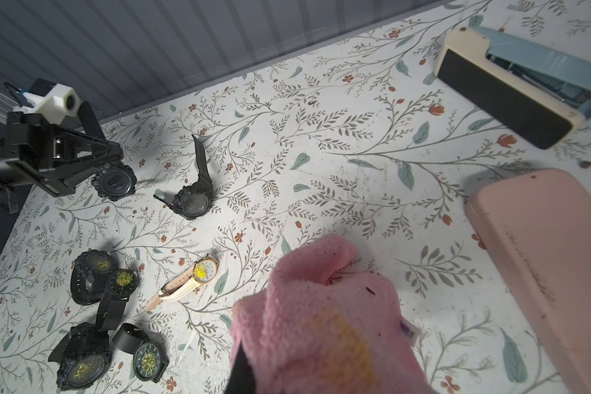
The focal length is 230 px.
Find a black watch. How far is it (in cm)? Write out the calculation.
Pixel: (132, 342)
Endpoints: (115, 334), (162, 372)
Size in the image = sqrt((162 - 115)**2 + (372 - 334)**2) = 60 px
Physical size ~ 7.6 cm
Distance = focal length * physical size / size in the image = 230 * 7.6 / 60 = 29.1 cm
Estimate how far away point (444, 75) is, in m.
0.289
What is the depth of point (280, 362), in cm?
6.4
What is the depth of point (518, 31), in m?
0.286
